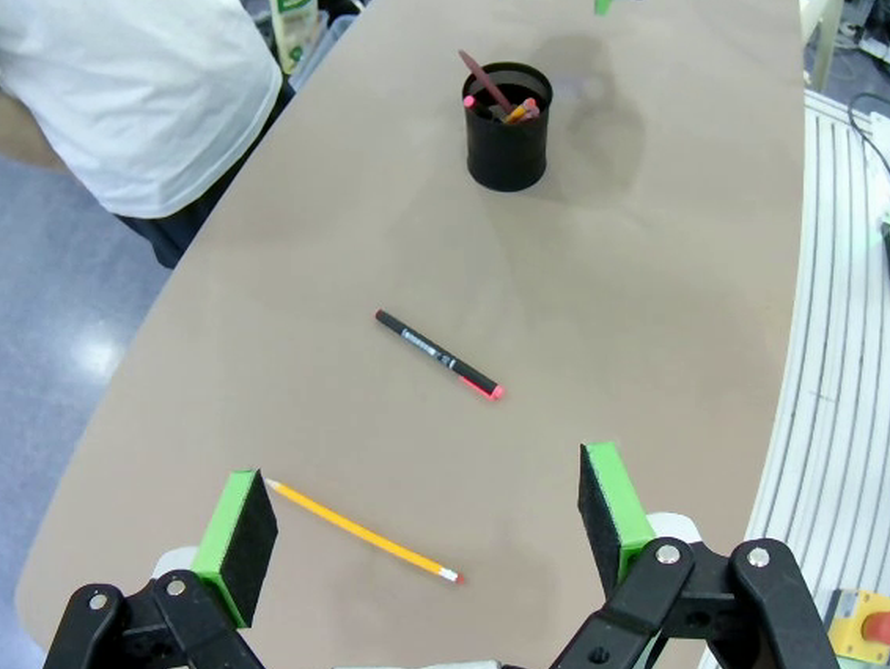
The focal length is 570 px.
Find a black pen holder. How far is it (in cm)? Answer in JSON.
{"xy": [505, 159], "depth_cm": 51.9}
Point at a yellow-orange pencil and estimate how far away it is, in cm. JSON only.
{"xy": [433, 569], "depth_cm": 41.6}
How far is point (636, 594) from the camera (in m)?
0.082
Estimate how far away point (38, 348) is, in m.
1.700
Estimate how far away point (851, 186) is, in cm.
65.9
